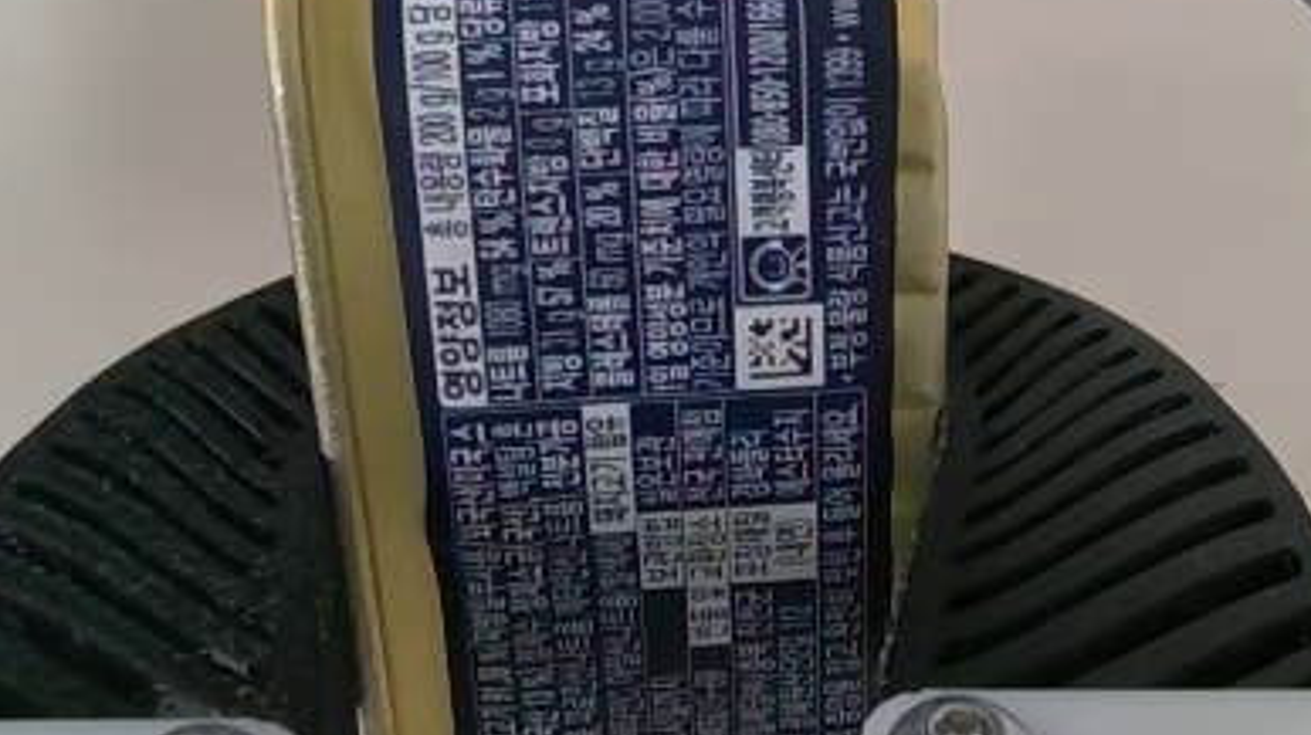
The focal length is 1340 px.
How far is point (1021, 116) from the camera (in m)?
0.35
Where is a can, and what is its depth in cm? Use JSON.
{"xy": [608, 123], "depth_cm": 9.2}
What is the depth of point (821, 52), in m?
0.09
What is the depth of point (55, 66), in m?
0.41
